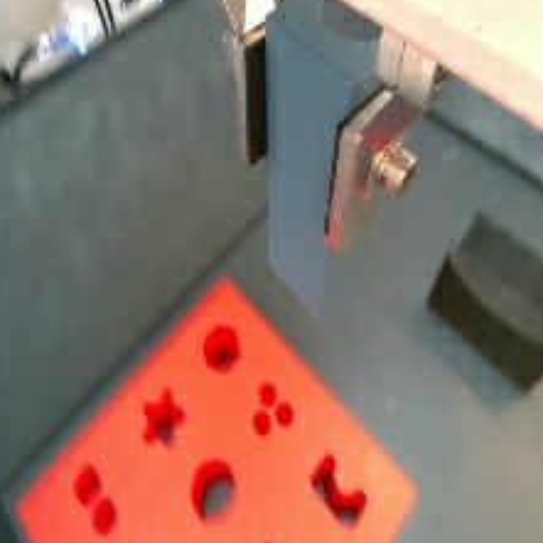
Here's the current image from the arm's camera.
<question>Determine whether the fixture at (504, 300) is positioned at a distance of less than 0.21 metres from the camera. (yes/no)</question>
<answer>No</answer>
<question>Determine whether the surface at (340, 372) is positioned at a distance of less than 0.2 metres from the camera. (yes/no)</question>
<answer>No</answer>
<question>Determine whether the surface at (463, 192) is positioned at a distance of less than 0.89 metres from the camera. (yes/no)</question>
<answer>Yes</answer>
<question>Determine whether the surface at (509, 485) is positioned at a distance of less than 0.1 metres from the camera. (yes/no)</question>
<answer>No</answer>
<question>Determine whether the surface at (87, 222) is positioned at a distance of less than 0.91 metres from the camera. (yes/no)</question>
<answer>Yes</answer>
